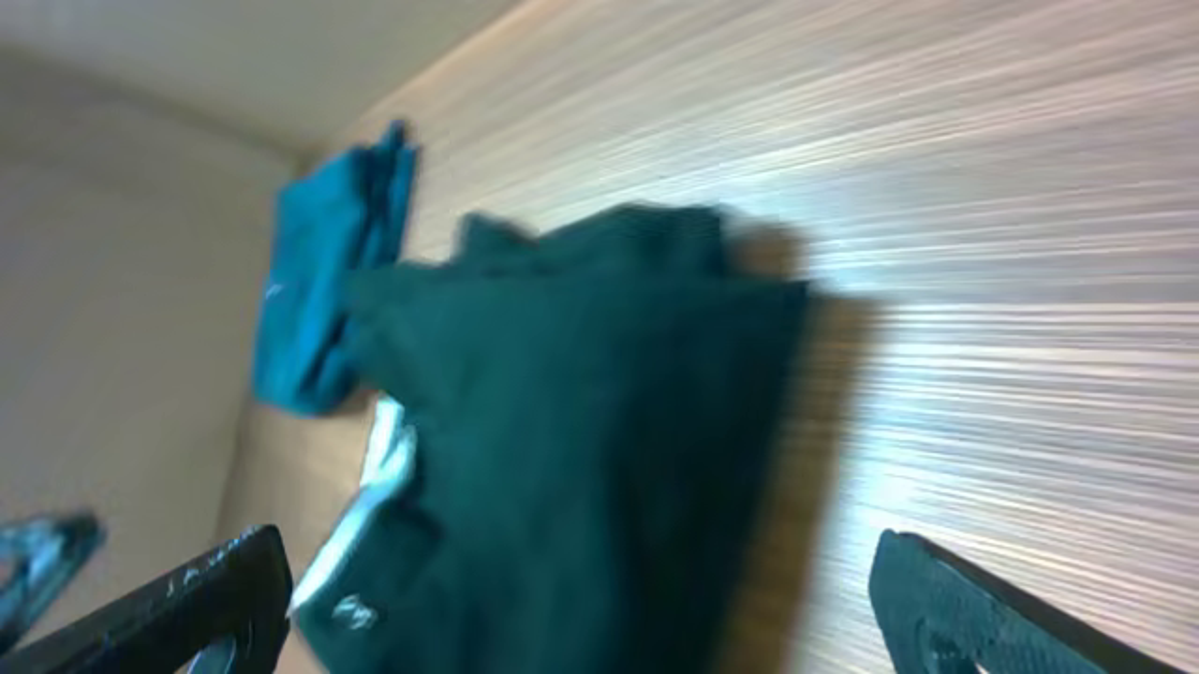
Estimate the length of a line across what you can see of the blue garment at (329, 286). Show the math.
Physical span ≈ 22.5 cm
Edges: (309, 413), (352, 149)
Apparent span = √((352 − 309)² + (413 − 149)²) = 267 px
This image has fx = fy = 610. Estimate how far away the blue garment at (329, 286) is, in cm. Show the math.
Distance = focal length × physical span / apparent span = 610 × 22.5 / 267 = 51.4 cm
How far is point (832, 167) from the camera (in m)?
0.22
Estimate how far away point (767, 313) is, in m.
0.20
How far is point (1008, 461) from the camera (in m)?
0.17
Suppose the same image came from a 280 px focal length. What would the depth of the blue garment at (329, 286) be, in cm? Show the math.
Distance = focal length × physical span / apparent span = 280 × 22.5 / 267 = 23.6 cm
